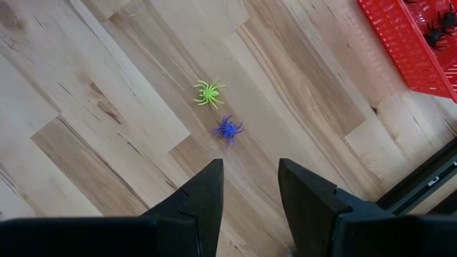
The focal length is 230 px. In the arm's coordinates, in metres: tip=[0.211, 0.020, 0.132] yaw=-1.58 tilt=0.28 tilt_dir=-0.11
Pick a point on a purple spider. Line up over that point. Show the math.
Purple spider: at (227, 129)
Going straight down, the gripper lands at: (238, 134)
Offset right in the picture ≈ -0.012 m
Offset up in the picture ≈ 0.006 m
Picture right, in the arm's axes = (cos(yaw), sin(yaw)) = (cos(-1.58), sin(-1.58)) = (-0.009, -1.000)
Picture up, in the arm's axes = (-sin(yaw), cos(yaw)) = (1.000, -0.009)
Move = offset right × picture right + offset up × picture up = -0.012 × (-0.009, -1.000) + 0.006 × (1.000, -0.009) = (0.006, 0.012) m
Goal = tip + move = (0.211, 0.020) + (0.006, 0.012) = (0.217, 0.032) m
Length of the move = √(0.006² + 0.012²) = 0.013 m
Lined up already (within 0.02 m)? 0.013 < 0.02, so yes
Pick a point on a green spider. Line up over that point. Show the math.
Green spider: at (210, 93)
Going straight down, the gripper lands at: (238, 134)
Offset right in the picture ≈ -0.030 m
Offset up in the picture ≈ 0.045 m
Picture right, in the arm's axes = (cos(yaw), sin(yaw)) = (cos(-1.58), sin(-1.58)) = (-0.009, -1.000)
Picture up, in the arm's axes = (-sin(yaw), cos(yaw)) = (1.000, -0.009)
Move = offset right × picture right + offset up × picture up = -0.030 × (-0.009, -1.000) + 0.045 × (1.000, -0.009) = (0.045, 0.030) m
Goal = tip + move = (0.211, 0.020) + (0.045, 0.030) = (0.256, 0.050) m
Length of the move = √(0.045² + 0.030²) = 0.054 m
Lined up already (within 0.02 m)? 0.054 ≥ 0.02, so no
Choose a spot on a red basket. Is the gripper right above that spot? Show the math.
Red basket: at (398, 18)
Going straight down, the gripper lands at: (238, 134)
Offset right in the picture ≈ 0.148 m
Offset up in the picture ≈ 0.112 m
Picture right, in the arm's axes = (cos(yaw), sin(yaw)) = (cos(-1.58), sin(-1.58)) = (-0.009, -1.000)
Picture up, in the arm's axes = (-sin(yaw), cos(yaw)) = (1.000, -0.009)
Move = offset right × picture right + offset up × picture up = 0.148 × (-0.009, -1.000) + 0.112 × (1.000, -0.009) = (0.111, -0.149) m
Goal = tip + move = (0.211, 0.020) + (0.111, -0.149) = (0.322, -0.129) m
Length of the move = √(0.111² + (-0.149)²) = 0.186 m
Lined up (within 0.02 m)? 0.186 ≥ 0.02, so no
